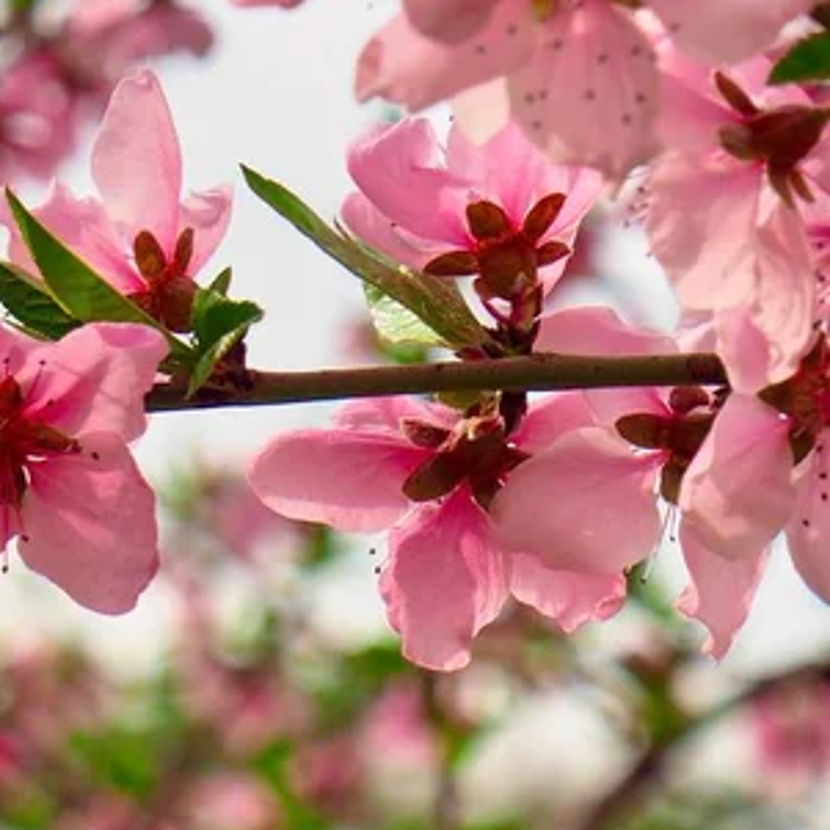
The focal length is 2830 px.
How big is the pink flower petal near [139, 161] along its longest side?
roughly 0.7 inches
